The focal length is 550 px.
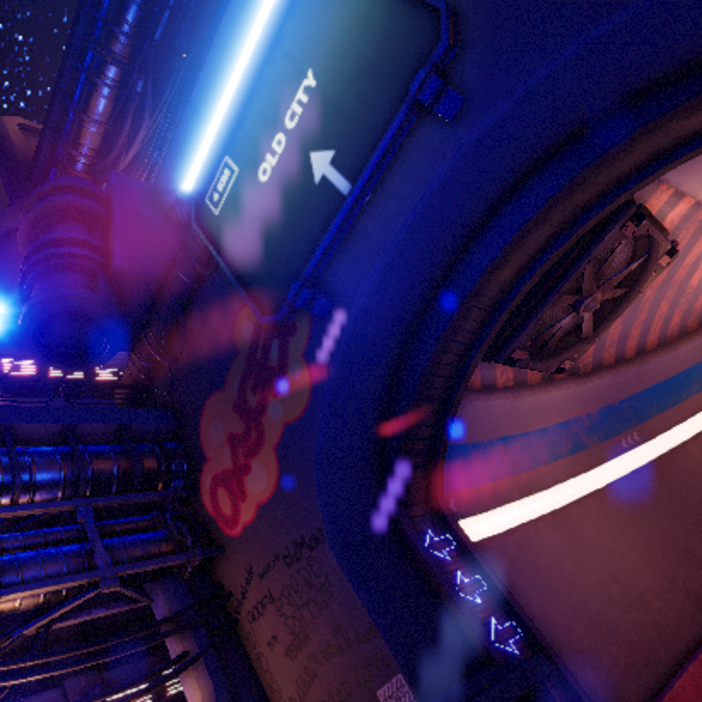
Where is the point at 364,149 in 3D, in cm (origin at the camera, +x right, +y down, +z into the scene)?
(31, -426, 1225)

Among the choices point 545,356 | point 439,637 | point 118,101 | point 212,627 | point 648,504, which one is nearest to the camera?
point 439,637

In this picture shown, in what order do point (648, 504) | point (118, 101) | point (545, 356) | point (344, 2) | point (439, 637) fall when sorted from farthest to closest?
point (118, 101) → point (648, 504) → point (545, 356) → point (344, 2) → point (439, 637)

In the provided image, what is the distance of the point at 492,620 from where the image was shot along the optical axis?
13.6 metres

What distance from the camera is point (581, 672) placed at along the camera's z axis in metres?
14.6

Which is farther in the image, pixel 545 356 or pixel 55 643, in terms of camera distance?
pixel 545 356

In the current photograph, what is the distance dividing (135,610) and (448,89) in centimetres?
1708

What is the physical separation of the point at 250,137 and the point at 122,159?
26309mm

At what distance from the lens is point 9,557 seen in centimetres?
1230

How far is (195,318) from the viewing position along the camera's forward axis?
17.4 m

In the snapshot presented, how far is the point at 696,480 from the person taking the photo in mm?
24894

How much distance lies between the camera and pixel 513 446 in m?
20.4

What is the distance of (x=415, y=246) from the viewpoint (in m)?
12.8

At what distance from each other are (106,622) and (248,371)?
364 inches

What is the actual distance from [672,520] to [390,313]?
57.6 feet

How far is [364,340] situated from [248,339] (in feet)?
12.2

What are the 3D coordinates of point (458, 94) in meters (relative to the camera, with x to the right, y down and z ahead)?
(2.11, -4.92, 11.18)

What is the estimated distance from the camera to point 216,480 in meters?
15.9

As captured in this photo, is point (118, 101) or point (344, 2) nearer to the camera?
point (344, 2)

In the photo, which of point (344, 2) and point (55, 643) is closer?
point (344, 2)

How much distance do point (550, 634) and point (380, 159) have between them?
1382cm

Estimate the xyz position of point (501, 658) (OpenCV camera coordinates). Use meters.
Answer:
(3.59, 7.35, 12.32)

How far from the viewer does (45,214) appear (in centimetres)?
1871
